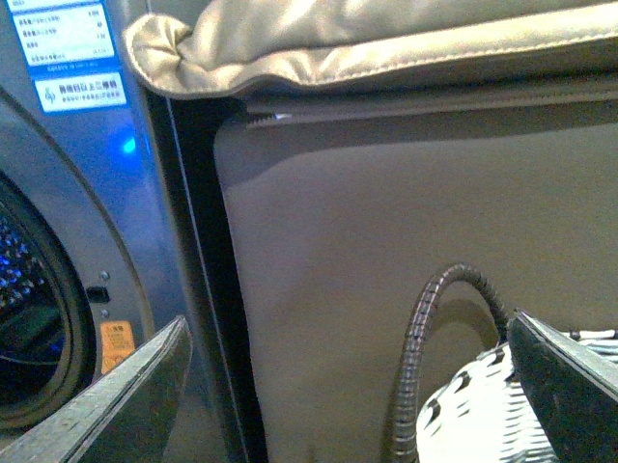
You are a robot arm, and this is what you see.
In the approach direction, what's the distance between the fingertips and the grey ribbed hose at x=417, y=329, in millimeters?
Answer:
Roughly 71 millimeters.
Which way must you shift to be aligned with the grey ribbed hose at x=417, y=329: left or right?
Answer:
Right.
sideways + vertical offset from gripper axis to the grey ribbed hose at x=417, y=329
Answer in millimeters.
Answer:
Right 47 millimeters, then down 70 millimeters.
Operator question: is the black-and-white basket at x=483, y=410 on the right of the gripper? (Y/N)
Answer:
Y.
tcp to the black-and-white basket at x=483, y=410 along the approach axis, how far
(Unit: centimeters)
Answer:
Roughly 9.5 centimeters.
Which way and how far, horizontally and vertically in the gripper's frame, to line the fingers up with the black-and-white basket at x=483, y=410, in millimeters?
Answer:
Right 114 millimeters, then down 170 millimeters.
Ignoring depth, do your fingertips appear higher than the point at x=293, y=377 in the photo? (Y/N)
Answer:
Y.
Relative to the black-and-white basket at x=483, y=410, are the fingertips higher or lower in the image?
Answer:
Higher.
